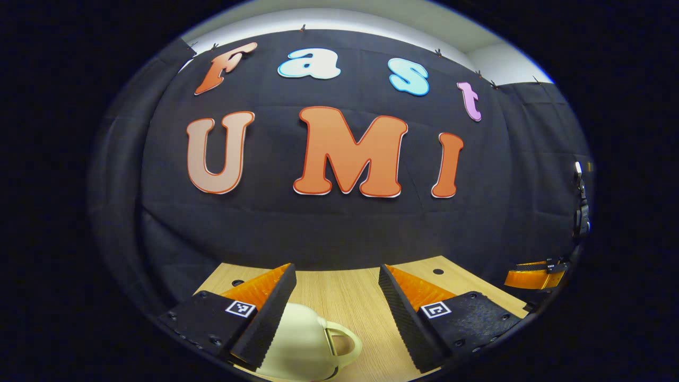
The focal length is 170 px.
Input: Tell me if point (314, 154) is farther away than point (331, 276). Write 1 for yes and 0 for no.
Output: 0
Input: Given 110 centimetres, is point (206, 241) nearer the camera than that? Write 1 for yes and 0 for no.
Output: 1
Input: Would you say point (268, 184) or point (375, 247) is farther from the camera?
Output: point (375, 247)
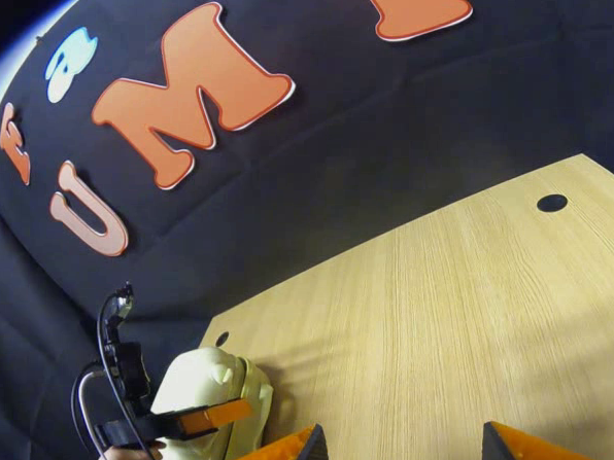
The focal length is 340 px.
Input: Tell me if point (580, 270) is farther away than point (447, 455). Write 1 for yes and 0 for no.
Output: 1
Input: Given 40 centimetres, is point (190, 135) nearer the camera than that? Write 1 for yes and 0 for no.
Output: 0
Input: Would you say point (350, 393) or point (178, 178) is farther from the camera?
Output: point (178, 178)
